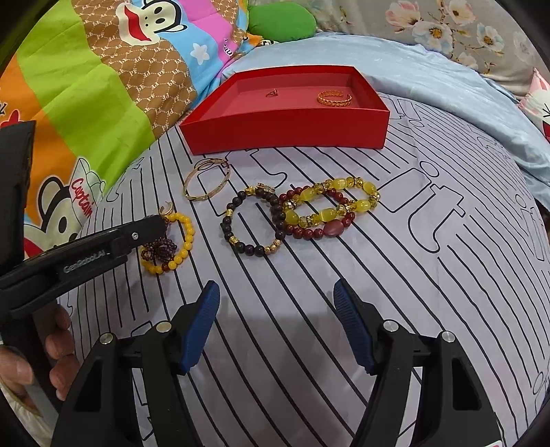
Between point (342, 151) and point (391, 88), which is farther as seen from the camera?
point (391, 88)

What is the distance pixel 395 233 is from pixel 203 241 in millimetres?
162

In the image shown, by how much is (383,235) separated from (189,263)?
0.526 feet

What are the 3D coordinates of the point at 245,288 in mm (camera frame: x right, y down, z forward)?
(-22, 41, 150)

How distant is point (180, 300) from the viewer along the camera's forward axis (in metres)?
0.151

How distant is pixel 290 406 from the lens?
99 mm

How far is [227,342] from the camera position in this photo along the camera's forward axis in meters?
0.129

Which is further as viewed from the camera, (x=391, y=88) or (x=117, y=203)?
(x=391, y=88)

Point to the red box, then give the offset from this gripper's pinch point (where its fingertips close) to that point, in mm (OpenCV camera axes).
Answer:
(285, 132), offset (10, -144, 86)

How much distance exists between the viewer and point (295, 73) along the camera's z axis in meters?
0.334

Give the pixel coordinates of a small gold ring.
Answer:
(272, 93)

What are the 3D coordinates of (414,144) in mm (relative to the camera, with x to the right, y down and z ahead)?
(176, -110, 213)

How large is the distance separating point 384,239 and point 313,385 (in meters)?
0.119

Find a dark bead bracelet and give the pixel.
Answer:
(254, 222)

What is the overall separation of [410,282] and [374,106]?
0.216 m

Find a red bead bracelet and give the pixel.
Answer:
(333, 228)

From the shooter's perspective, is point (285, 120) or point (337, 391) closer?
point (337, 391)

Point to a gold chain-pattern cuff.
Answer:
(334, 97)

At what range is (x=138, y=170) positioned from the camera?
26.8 cm

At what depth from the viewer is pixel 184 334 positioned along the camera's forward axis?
0.235ft

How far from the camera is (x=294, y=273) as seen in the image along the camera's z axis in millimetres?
151

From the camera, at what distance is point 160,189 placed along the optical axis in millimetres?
231

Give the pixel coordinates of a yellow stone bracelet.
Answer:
[333, 203]
